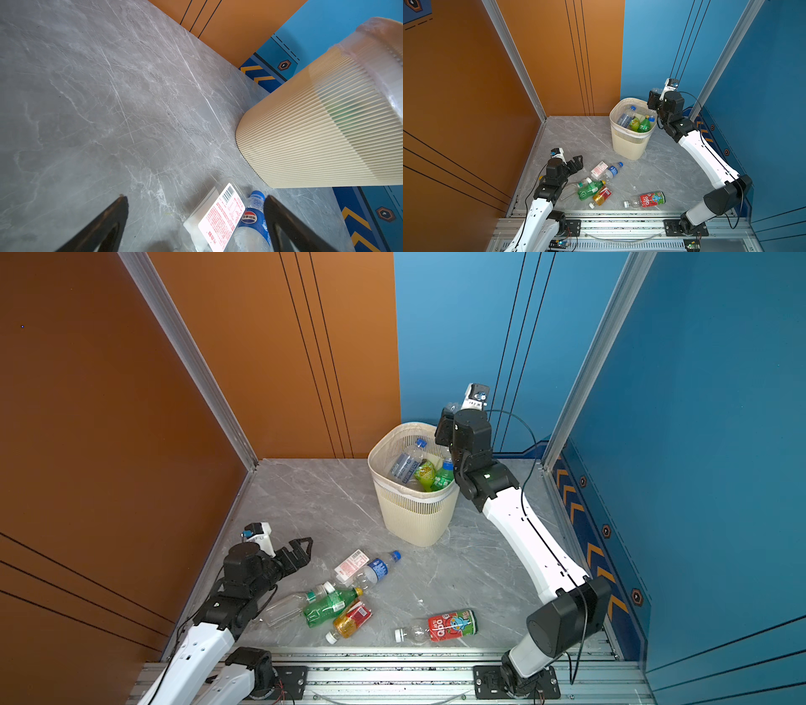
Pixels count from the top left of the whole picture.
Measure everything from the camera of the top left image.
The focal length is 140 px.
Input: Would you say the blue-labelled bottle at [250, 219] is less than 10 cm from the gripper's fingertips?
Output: No
